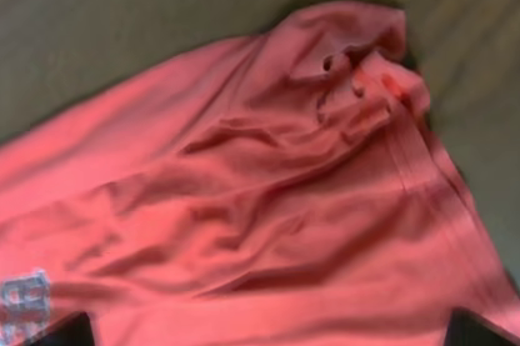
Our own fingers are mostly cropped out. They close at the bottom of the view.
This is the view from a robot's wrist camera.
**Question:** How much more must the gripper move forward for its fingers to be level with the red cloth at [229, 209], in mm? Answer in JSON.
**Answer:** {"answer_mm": 188}

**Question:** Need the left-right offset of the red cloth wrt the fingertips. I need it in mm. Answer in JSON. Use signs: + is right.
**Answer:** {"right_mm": -28}

